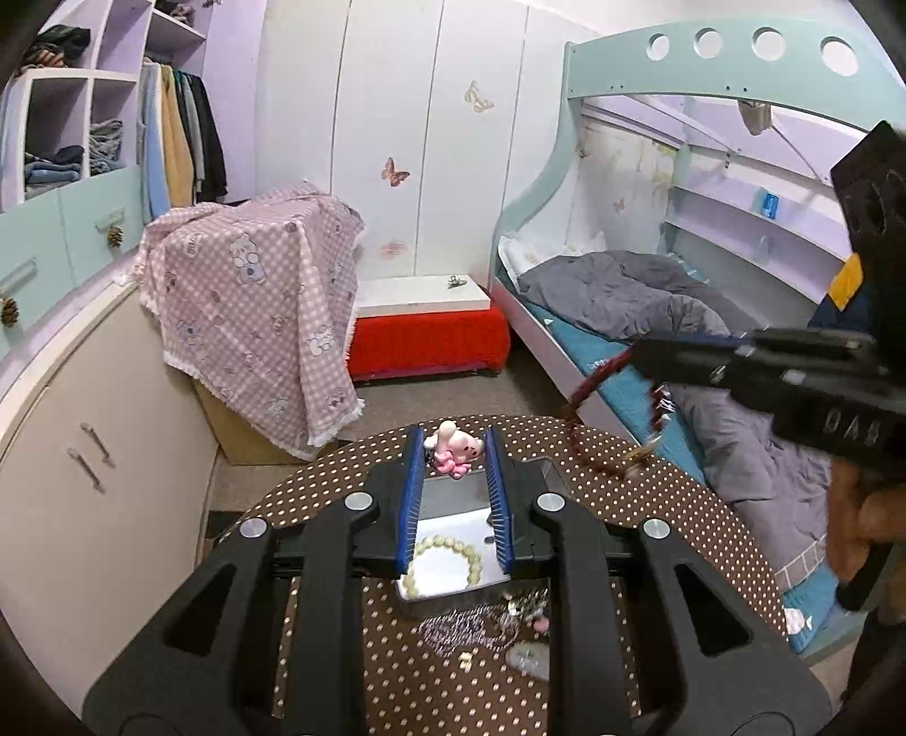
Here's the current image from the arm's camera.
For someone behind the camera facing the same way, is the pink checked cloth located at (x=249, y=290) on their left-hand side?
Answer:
Yes.
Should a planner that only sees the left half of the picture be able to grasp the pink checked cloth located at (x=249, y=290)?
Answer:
Yes.
